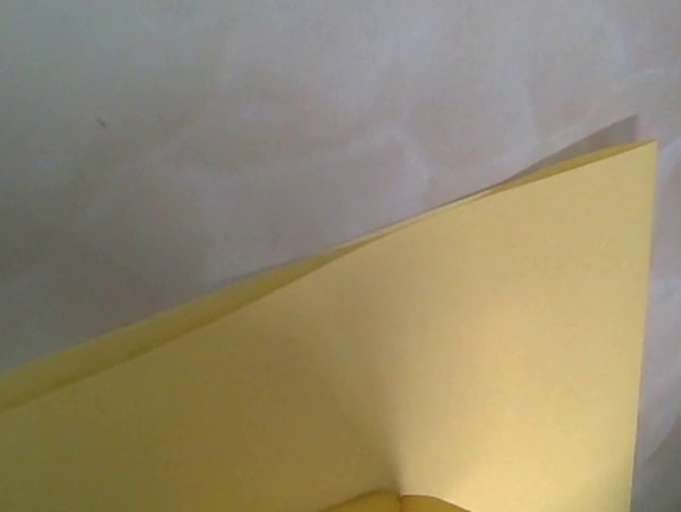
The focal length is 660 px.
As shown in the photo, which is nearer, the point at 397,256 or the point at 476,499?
the point at 397,256

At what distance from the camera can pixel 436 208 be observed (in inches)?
3.21

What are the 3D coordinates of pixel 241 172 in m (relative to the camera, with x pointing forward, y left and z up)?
(0.066, 0.010, 0.008)

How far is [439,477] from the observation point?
9.5 centimetres

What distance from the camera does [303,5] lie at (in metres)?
0.07

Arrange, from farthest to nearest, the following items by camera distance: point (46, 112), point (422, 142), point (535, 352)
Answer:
point (535, 352)
point (422, 142)
point (46, 112)

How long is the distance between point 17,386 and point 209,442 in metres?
0.02

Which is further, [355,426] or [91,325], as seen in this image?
[355,426]

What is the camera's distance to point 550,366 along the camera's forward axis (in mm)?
103

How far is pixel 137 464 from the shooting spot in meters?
0.07

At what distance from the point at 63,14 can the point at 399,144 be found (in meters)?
0.04

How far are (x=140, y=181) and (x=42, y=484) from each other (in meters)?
0.03

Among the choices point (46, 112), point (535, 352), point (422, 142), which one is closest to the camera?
point (46, 112)

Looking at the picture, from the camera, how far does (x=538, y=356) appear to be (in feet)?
0.33

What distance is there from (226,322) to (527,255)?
0.04m

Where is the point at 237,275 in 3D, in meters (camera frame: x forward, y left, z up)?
(0.069, 0.010, -0.002)

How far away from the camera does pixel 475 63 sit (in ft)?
0.26

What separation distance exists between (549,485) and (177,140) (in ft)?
0.29

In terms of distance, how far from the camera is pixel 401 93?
0.244ft

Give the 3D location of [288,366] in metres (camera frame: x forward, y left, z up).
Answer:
(0.075, 0.006, -0.012)

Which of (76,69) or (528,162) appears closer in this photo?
(76,69)

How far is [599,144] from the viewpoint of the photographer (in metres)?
0.10

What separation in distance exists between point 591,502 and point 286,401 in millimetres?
78
